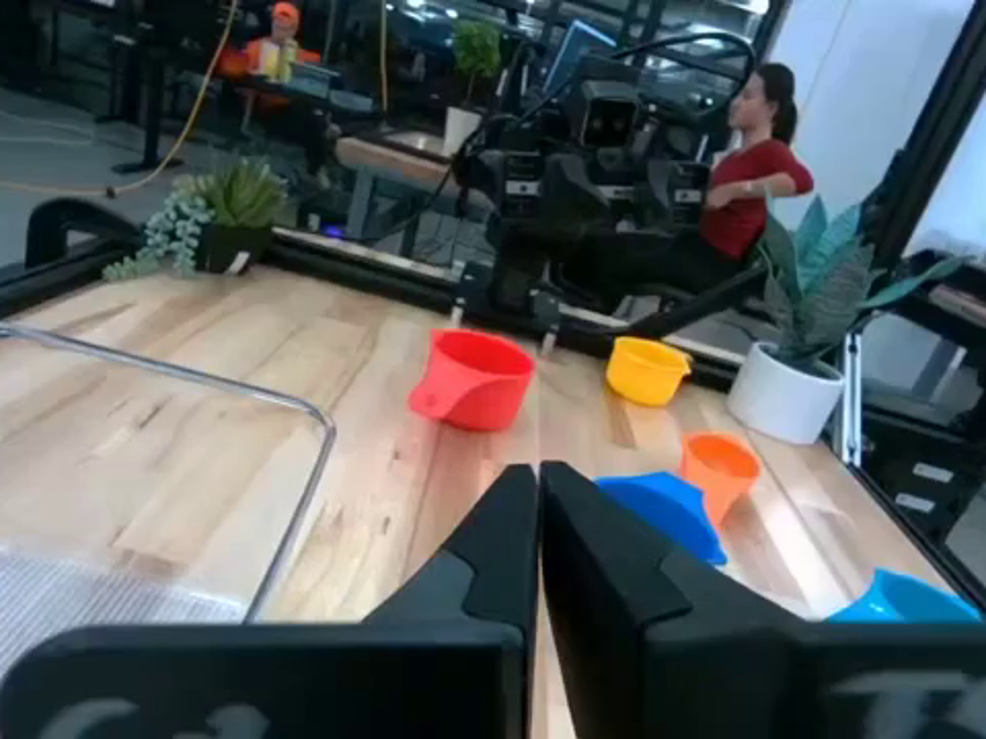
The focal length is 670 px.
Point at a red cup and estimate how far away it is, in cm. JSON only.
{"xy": [471, 391], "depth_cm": 50.1}
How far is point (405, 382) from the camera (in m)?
0.558
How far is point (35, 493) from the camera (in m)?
0.326
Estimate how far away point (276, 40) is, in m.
3.619
